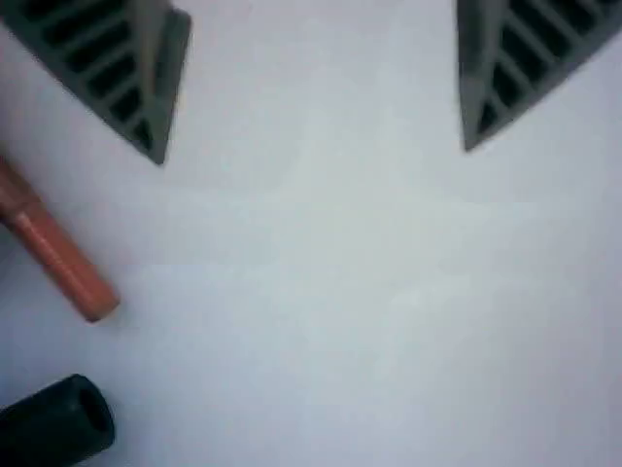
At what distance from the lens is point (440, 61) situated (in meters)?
0.220

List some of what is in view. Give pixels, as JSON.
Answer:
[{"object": "sleeve", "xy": [52, 423]}]

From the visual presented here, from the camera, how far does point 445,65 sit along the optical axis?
22.0cm
